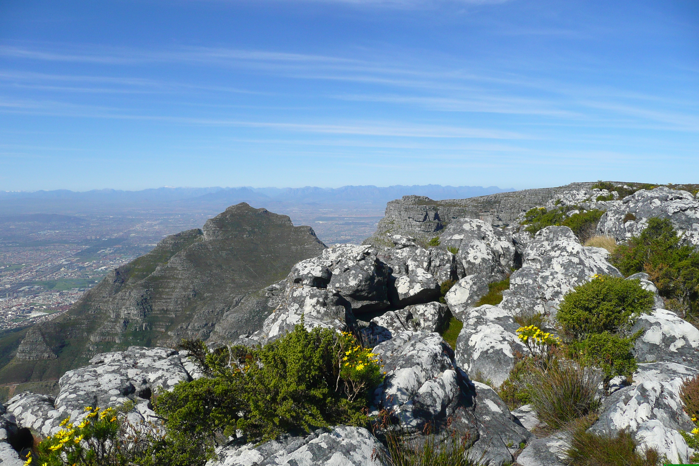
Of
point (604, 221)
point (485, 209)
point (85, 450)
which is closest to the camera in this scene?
point (85, 450)

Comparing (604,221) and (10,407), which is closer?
(10,407)

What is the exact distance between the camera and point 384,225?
79.1 meters

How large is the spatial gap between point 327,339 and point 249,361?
4.96 feet

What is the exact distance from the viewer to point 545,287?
11.4m

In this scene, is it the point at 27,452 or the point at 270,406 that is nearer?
the point at 270,406

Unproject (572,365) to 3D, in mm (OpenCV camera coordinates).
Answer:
(4187, 2487, 6098)

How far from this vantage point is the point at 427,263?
47.6 ft

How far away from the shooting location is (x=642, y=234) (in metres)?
13.6

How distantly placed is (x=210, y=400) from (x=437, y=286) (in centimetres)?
1028

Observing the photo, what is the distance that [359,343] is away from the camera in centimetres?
842

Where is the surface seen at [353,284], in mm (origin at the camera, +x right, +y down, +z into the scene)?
(159, 1931, 12180)

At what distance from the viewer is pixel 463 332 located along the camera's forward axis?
9.62 metres

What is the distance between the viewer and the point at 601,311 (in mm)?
7961

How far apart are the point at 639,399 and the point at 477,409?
243 centimetres

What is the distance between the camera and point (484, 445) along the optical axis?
5.25 metres

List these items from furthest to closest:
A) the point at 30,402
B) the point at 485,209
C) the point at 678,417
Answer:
1. the point at 485,209
2. the point at 30,402
3. the point at 678,417

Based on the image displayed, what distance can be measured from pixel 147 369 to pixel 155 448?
5640mm

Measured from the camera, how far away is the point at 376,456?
430 centimetres

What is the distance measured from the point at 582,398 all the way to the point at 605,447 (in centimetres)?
139

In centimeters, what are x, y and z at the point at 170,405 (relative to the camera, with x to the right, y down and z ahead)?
(-246, 237, 447)

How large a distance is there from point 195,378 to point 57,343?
95761 mm

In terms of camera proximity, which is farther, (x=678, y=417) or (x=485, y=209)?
(x=485, y=209)
